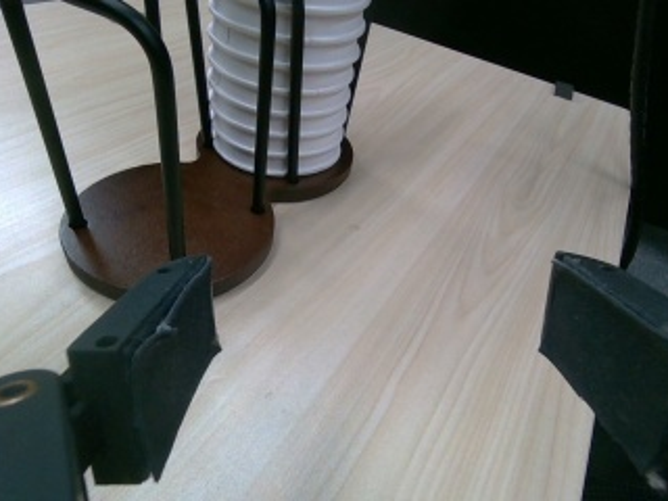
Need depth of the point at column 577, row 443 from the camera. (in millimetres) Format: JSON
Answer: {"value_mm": 193}
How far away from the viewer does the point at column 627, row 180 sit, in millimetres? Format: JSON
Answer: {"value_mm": 382}
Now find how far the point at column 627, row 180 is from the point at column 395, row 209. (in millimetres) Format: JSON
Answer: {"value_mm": 228}
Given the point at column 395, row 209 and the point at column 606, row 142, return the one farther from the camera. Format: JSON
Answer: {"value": "point at column 606, row 142"}
